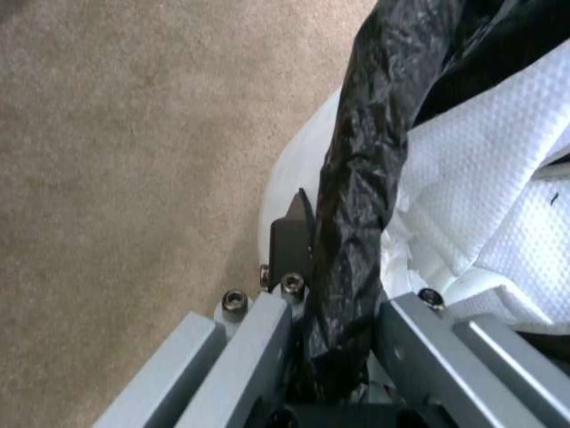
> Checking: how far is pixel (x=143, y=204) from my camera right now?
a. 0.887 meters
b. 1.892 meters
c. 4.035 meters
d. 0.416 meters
d.
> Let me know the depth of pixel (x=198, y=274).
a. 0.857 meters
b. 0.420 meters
b.
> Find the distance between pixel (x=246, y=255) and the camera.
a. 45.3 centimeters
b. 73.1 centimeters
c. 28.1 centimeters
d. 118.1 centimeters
a.
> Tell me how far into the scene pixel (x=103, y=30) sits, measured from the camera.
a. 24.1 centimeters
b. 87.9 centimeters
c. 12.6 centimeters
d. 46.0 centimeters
d.
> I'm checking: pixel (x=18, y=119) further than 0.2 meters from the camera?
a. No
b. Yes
b.
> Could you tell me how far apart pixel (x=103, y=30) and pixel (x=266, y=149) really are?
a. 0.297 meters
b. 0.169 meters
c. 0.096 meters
a.
